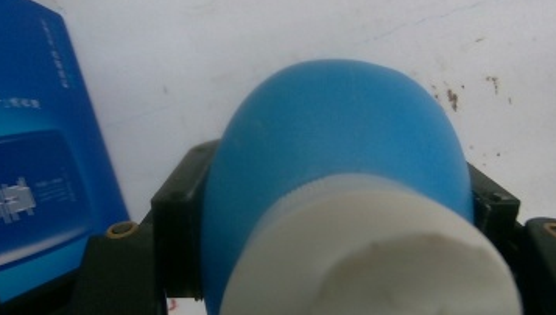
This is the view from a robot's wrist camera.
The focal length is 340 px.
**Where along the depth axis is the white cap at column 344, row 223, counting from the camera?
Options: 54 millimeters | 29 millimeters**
54 millimeters

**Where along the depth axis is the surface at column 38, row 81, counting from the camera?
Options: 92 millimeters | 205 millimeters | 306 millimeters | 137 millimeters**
205 millimeters

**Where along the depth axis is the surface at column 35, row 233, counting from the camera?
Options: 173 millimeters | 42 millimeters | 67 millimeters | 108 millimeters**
173 millimeters

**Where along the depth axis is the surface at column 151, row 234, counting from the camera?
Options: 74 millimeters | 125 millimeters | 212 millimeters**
74 millimeters

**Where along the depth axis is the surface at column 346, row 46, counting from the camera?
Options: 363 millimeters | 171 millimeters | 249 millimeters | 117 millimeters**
249 millimeters

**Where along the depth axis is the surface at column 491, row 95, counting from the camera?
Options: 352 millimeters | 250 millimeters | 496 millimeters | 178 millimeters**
250 millimeters

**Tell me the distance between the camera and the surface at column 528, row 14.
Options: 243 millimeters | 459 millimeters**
243 millimeters

